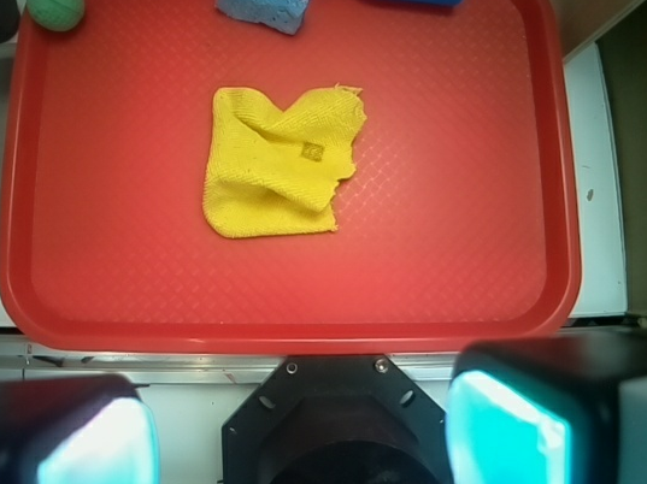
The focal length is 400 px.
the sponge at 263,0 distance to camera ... 286 mm
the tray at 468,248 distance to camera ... 298 mm
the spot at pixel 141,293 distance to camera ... 280 mm
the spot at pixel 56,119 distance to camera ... 284 mm
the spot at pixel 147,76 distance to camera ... 291 mm
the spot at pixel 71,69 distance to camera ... 288 mm
